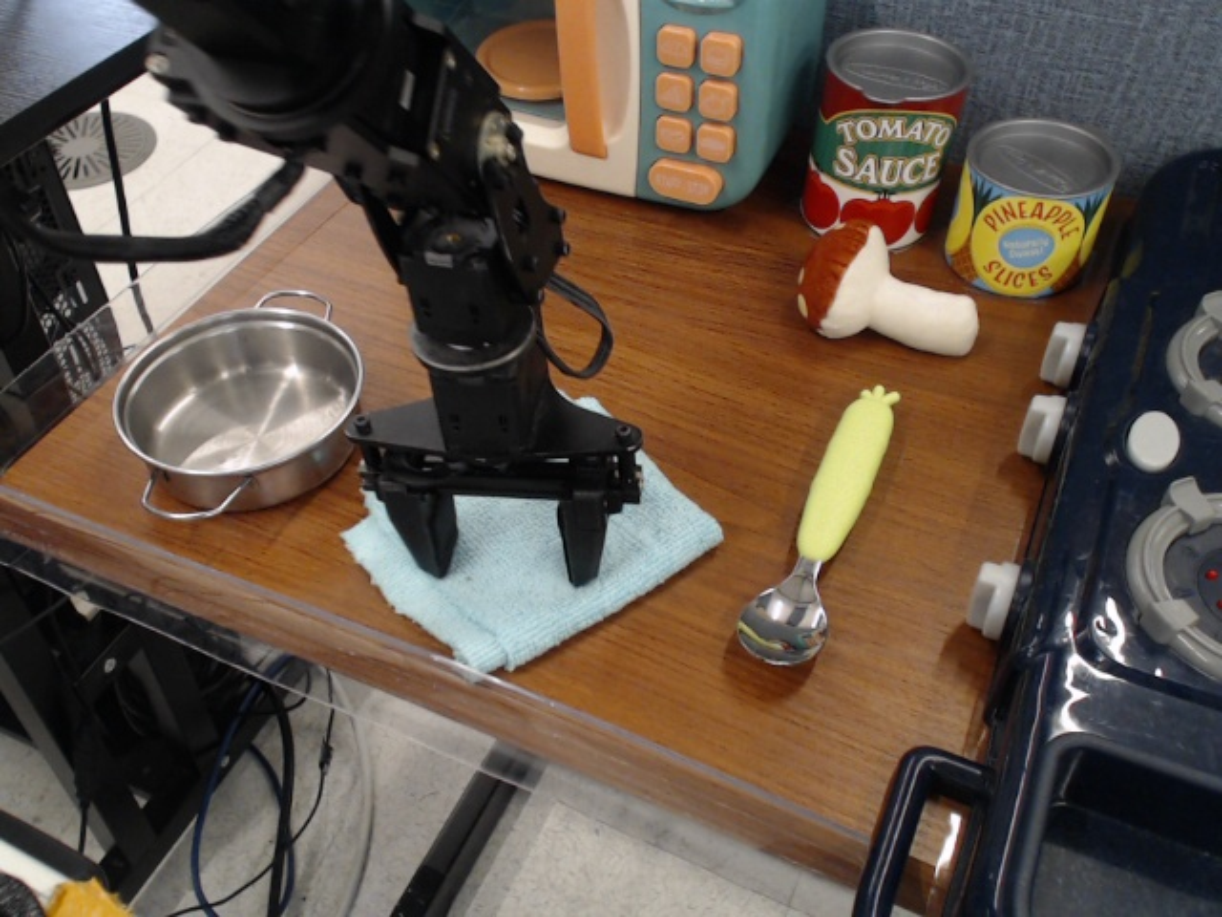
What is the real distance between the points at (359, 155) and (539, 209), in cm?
7.5
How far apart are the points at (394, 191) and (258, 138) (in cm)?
4.0
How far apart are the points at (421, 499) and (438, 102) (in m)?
0.163
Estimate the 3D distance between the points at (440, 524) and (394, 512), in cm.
2.3
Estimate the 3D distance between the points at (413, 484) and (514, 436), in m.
0.047
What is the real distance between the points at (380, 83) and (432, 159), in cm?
2.3
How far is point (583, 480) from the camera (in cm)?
39.2
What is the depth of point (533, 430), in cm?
39.1
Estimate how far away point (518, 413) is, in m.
0.371
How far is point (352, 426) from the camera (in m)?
0.398
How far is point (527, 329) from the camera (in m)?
0.357
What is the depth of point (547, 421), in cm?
39.3
